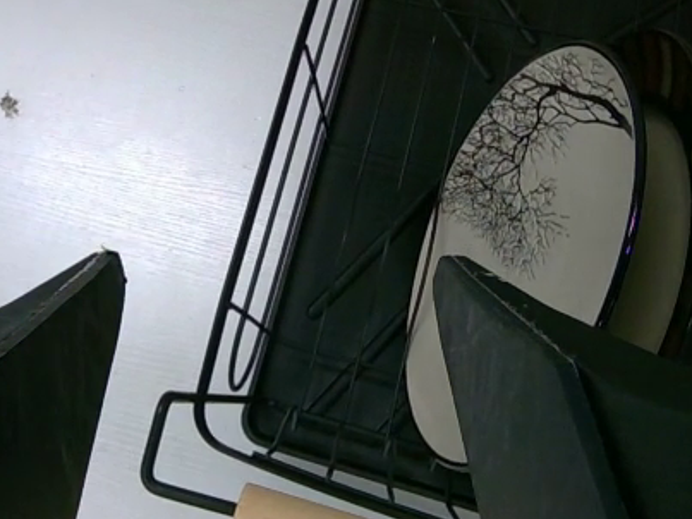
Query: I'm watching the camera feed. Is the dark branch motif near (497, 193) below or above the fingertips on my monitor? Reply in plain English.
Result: In the camera image, the dark branch motif near (497, 193) is above the fingertips.
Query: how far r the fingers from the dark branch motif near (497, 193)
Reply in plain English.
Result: My estimate: 26.5 centimetres.
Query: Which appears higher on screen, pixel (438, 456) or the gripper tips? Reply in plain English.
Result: The gripper tips are higher in the image.
